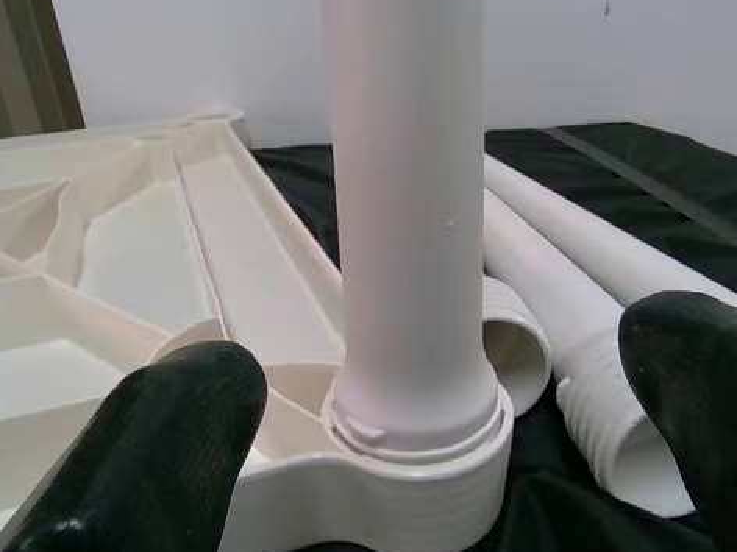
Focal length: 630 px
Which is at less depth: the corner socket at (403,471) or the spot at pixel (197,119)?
the corner socket at (403,471)
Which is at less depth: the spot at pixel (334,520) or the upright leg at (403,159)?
the upright leg at (403,159)
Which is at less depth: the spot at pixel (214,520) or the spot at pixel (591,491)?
the spot at pixel (214,520)
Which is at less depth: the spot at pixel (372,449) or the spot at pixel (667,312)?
the spot at pixel (667,312)
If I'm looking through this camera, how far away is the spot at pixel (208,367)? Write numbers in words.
nine centimetres
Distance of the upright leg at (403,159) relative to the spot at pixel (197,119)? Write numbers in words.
forty-six centimetres
